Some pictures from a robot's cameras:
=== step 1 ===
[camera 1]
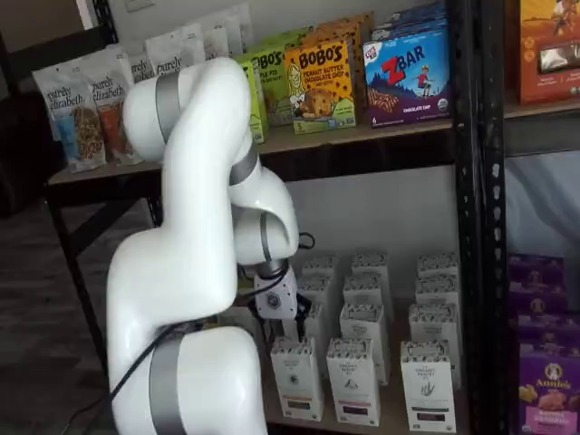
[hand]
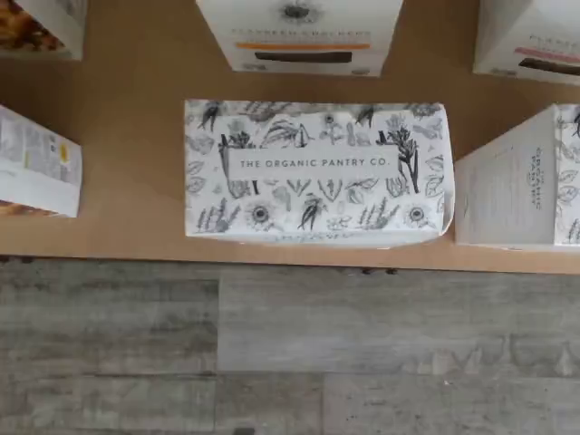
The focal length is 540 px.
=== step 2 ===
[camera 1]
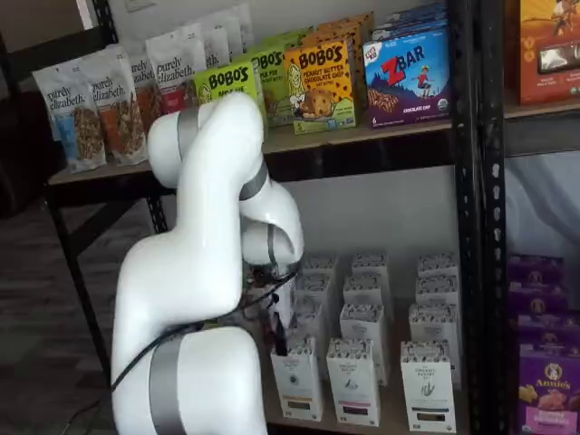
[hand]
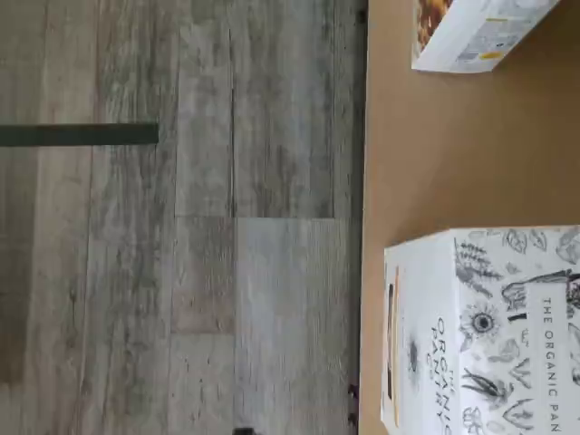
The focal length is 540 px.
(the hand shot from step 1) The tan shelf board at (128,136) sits 17.4 in from the camera.
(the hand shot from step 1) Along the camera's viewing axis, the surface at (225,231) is 9.9 in out.
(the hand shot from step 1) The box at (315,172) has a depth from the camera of 9.7 in.
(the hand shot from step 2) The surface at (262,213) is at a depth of 18.4 in.
